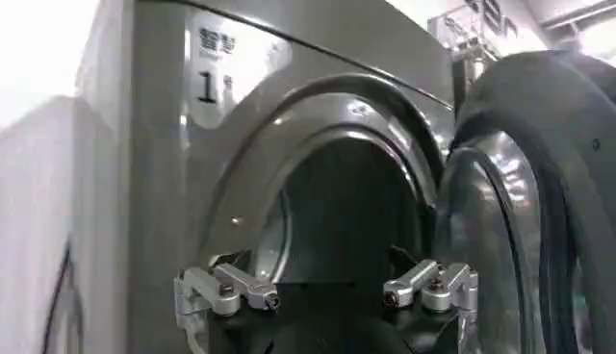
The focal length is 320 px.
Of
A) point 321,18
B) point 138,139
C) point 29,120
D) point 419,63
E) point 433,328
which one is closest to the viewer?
point 433,328

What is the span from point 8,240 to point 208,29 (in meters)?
0.92

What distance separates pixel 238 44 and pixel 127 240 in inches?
9.75

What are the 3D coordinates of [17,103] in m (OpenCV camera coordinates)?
(-0.818, -0.218, 0.887)

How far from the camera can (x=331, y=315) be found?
137 mm

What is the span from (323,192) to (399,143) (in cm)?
20.7

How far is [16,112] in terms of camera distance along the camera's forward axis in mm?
884

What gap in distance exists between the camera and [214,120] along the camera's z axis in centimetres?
35.1

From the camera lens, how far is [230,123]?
36.2cm

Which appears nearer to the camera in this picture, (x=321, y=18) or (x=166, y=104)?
(x=166, y=104)

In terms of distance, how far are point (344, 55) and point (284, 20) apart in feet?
0.37

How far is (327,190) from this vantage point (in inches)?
19.26

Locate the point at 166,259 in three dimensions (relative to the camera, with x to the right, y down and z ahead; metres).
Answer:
(-0.145, 0.080, 0.322)

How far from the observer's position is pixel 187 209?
331mm

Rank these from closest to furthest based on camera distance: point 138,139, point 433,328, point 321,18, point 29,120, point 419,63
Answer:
point 433,328
point 138,139
point 321,18
point 419,63
point 29,120

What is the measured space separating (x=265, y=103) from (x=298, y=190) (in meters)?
0.13

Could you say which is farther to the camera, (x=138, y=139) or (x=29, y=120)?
(x=29, y=120)

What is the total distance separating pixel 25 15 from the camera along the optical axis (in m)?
0.92

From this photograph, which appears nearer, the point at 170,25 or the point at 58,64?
the point at 170,25

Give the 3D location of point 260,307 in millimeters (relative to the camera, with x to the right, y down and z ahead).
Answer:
(-21, 55, 138)

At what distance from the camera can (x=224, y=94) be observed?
35.9cm

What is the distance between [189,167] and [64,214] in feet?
2.80

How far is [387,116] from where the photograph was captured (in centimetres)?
56.8
